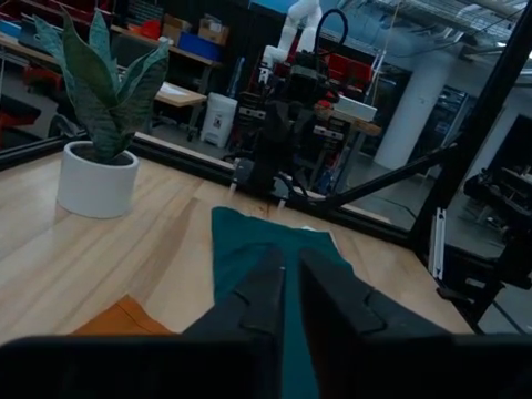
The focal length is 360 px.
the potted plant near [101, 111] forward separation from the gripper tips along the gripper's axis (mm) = 334
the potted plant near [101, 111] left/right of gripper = left
